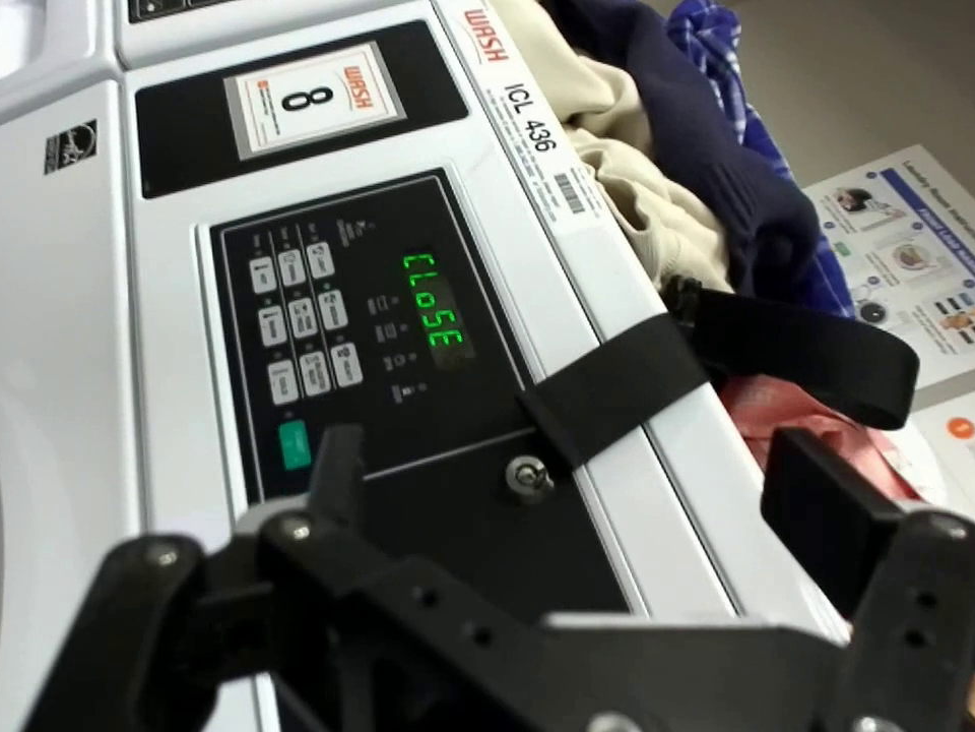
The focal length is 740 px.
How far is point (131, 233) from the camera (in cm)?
42.6
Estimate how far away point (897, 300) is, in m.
1.23
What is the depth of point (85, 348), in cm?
38.7
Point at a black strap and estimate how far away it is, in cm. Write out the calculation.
Pixel: (620, 387)
Edges: (589, 352), (638, 426)
Apparent span = √((638 - 589)² + (426 - 352)²) = 89 px
Real span ≈ 3.9 cm
Distance = focal length × real span / apparent span = 740 × 3.9 / 89 = 32.4 cm
